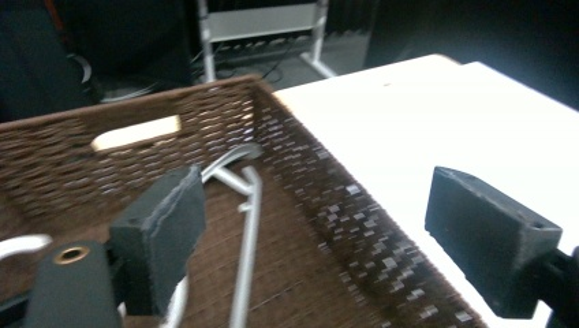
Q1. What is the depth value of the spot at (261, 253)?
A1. 31.1 centimeters

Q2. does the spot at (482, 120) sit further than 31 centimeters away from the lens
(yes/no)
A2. yes

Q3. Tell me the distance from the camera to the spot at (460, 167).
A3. 43.4 centimeters

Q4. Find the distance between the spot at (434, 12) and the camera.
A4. 138.9 centimeters

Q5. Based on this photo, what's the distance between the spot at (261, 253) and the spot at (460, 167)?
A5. 31.9 centimeters

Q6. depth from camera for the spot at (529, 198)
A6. 40.0 centimeters

